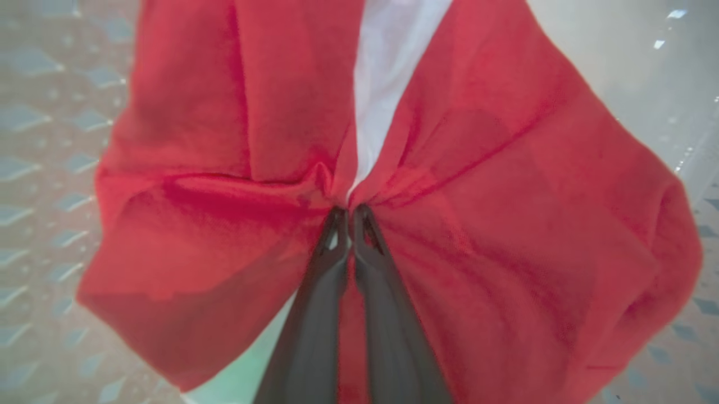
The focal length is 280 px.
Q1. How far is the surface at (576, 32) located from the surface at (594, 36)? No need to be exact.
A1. approx. 7 millimetres

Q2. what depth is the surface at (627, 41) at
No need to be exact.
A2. approx. 96 millimetres

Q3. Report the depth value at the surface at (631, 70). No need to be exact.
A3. approx. 98 millimetres

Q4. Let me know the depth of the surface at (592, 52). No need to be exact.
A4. approx. 98 millimetres

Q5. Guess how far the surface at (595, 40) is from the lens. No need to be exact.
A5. approx. 97 millimetres

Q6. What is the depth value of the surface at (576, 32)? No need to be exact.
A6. approx. 96 millimetres

